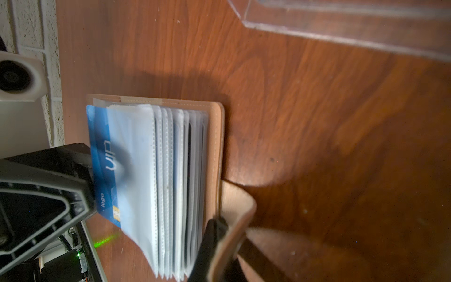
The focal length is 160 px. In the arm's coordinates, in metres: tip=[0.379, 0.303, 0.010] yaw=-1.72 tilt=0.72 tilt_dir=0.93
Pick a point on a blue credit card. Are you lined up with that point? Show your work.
Blue credit card: at (102, 154)
Where the gripper would land if lowered straight down: (219, 228)
Gap right in the image ≈ -0.091 m
Gap up in the image ≈ 0.034 m
Image right, in the arm's axes = (cos(yaw), sin(yaw)) = (cos(-1.72), sin(-1.72)) = (-0.149, -0.989)
Image up, in the arm's axes = (-sin(yaw), cos(yaw)) = (0.989, -0.149)
Move = gap right × image right + gap up × image up = -0.091 × (-0.149, -0.989) + 0.034 × (0.989, -0.149) = (0.047, 0.085) m
New position = tip + move = (0.379, 0.303) + (0.047, 0.085) = (0.426, 0.388) m
Length of the move = √(0.047² + 0.085²) = 0.097 m
Lined up (within 0.02 m)? 0.097 ≥ 0.02, so no
